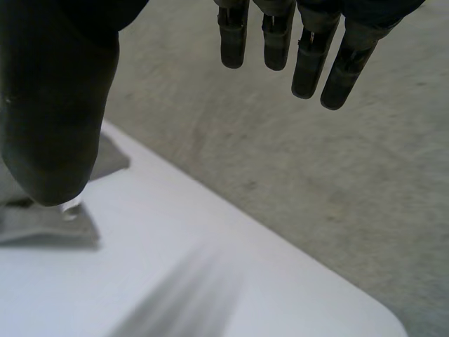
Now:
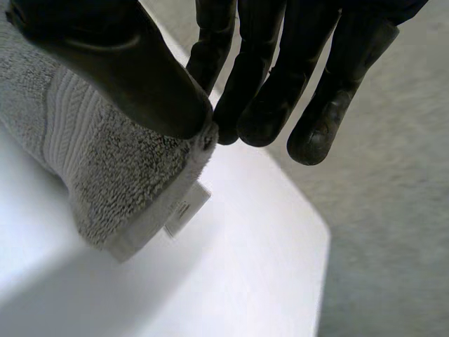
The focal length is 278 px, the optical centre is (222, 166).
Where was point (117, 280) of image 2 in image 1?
out of view
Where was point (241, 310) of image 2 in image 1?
out of view
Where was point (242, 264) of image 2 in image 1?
out of view
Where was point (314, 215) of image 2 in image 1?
[374, 303]
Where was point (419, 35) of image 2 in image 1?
[408, 95]
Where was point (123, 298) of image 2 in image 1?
out of view
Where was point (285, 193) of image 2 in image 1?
[336, 292]
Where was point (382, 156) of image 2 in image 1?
[421, 218]
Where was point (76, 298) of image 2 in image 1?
out of view
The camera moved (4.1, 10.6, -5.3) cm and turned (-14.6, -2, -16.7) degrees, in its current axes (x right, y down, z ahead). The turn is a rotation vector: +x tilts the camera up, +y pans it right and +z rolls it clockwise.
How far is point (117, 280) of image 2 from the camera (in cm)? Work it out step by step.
In image 1: out of view, so can't triangulate
Depth ≈ 25.7 cm
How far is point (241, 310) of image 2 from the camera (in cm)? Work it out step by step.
In image 1: out of view, so can't triangulate
Depth ≈ 35.1 cm
